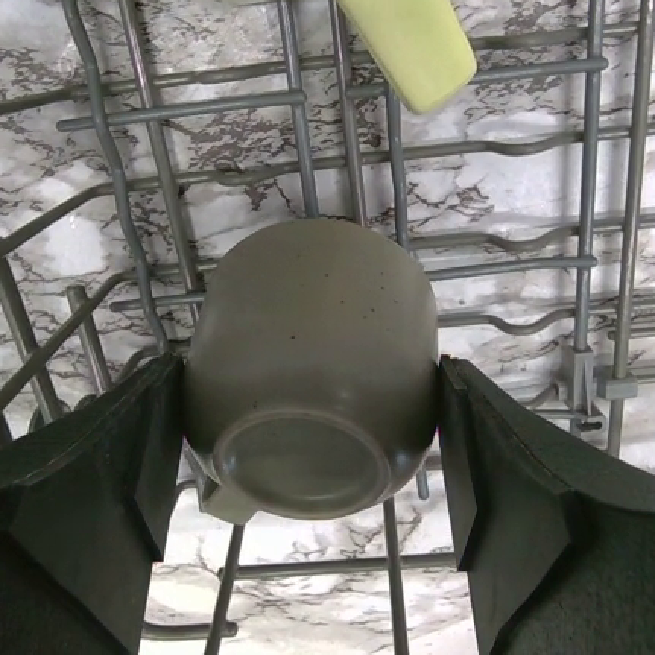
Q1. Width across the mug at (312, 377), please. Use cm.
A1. Around 5.6 centimetres, I'd say.

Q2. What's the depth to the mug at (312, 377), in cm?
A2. The camera is 11.7 centimetres from the mug at (312, 377).

